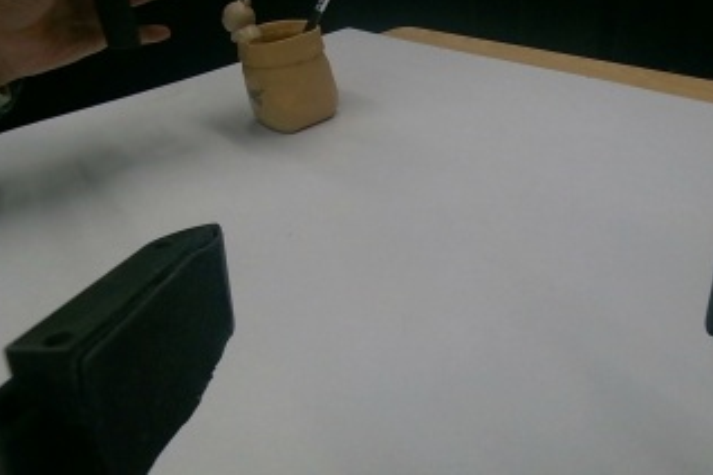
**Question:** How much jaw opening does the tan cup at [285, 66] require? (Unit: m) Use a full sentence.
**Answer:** The span of the tan cup at [285, 66] from edge to edge is 0.069 metres.

